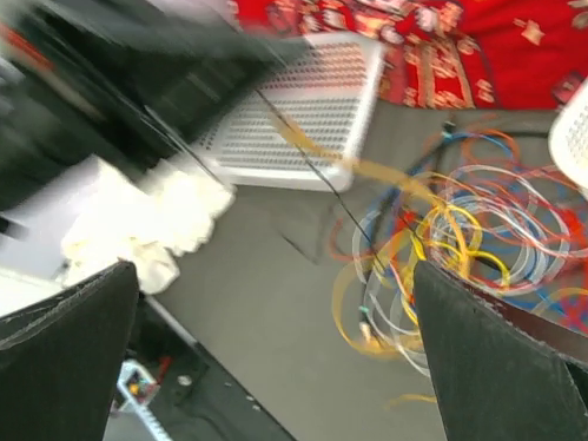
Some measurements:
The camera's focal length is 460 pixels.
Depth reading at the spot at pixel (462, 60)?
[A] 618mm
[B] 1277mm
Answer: [A]
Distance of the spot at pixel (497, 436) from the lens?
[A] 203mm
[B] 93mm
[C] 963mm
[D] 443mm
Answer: [B]
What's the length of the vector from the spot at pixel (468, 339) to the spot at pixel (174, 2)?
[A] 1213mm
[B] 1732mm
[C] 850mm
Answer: [C]
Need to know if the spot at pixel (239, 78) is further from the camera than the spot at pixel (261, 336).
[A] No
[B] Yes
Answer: [A]
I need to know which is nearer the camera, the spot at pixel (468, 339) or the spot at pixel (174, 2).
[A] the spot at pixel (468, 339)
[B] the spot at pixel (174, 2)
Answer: [A]
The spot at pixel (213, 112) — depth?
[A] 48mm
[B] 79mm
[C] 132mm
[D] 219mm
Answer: [D]
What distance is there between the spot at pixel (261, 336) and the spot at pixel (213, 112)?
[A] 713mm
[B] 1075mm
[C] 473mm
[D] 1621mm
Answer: [C]
